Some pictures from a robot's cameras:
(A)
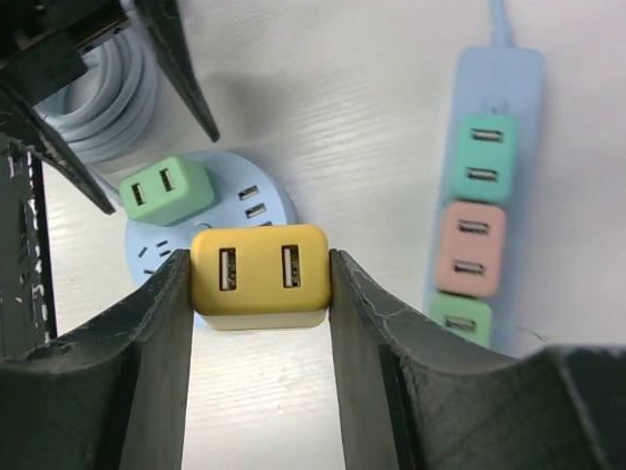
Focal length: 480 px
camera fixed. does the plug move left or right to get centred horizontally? right
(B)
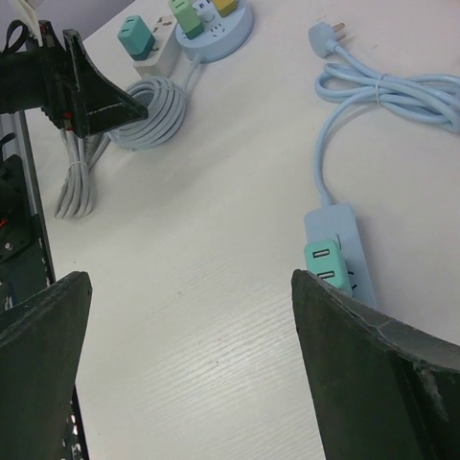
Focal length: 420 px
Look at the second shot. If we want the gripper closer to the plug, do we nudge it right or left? right
